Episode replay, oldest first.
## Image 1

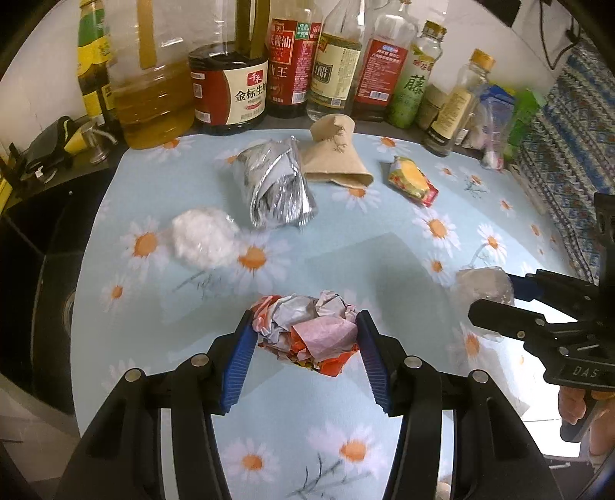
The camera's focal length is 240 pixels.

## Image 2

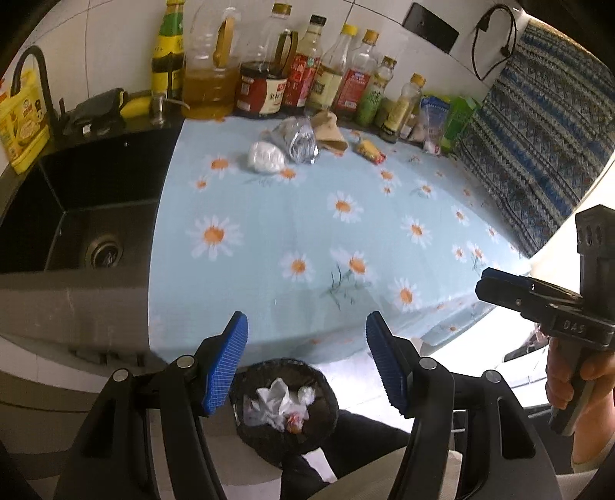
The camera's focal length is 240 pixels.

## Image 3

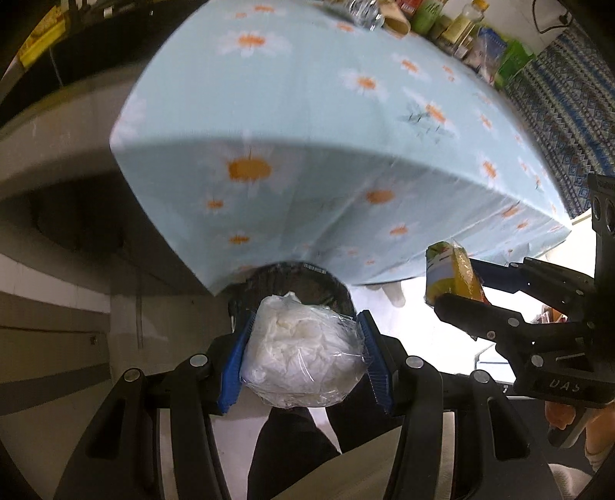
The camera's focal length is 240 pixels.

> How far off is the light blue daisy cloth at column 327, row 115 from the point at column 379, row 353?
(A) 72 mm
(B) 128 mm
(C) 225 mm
(B) 128 mm
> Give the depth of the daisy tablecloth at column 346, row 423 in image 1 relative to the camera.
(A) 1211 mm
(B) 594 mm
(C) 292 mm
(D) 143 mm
(D) 143 mm
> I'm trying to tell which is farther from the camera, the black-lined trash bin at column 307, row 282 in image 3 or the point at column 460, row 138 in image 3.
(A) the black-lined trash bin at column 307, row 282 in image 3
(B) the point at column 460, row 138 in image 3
(A) the black-lined trash bin at column 307, row 282 in image 3
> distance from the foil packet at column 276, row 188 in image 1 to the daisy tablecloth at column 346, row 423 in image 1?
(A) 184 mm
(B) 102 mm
(A) 184 mm
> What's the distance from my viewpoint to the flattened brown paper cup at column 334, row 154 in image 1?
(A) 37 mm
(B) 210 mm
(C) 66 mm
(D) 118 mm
(B) 210 mm
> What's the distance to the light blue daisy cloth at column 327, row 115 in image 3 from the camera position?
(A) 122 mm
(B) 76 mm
(A) 122 mm
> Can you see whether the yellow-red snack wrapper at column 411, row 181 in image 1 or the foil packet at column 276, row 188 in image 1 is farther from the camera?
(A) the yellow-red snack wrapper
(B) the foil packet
(A) the yellow-red snack wrapper
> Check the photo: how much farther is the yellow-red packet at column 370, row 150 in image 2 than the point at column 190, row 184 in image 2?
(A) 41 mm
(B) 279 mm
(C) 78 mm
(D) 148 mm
(D) 148 mm
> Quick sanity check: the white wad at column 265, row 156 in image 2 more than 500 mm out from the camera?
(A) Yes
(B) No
(B) No
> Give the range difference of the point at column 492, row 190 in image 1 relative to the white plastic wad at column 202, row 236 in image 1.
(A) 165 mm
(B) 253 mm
(A) 165 mm
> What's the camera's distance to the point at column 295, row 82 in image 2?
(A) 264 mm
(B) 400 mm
(B) 400 mm
